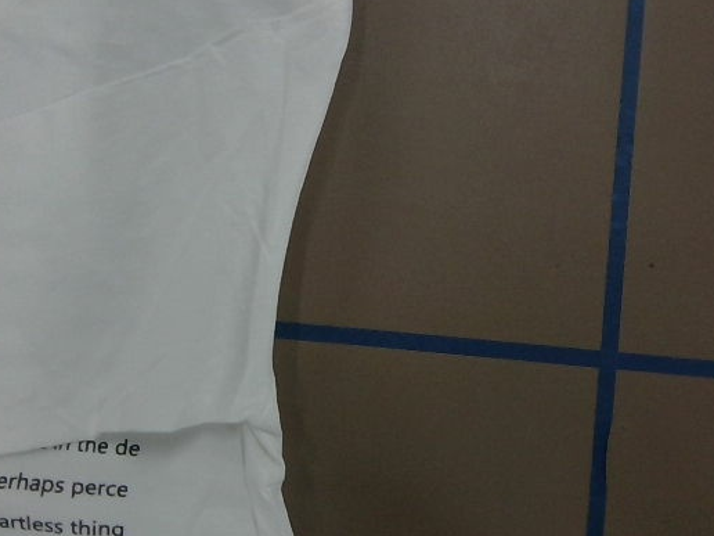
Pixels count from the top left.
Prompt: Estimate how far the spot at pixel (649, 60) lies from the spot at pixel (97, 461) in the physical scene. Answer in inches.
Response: It comes to 15.4 inches.

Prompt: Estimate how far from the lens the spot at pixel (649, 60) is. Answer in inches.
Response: About 14.7 inches.

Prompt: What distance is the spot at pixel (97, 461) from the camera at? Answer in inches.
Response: Maybe 14.1 inches.

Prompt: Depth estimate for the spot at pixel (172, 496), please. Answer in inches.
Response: Estimated at 14.0 inches.

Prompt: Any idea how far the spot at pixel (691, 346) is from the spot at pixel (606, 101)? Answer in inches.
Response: 5.9 inches or so.

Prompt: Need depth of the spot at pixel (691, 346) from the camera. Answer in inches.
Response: That's 14.4 inches.

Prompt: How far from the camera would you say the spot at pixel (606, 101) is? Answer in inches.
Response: It's 14.7 inches away.

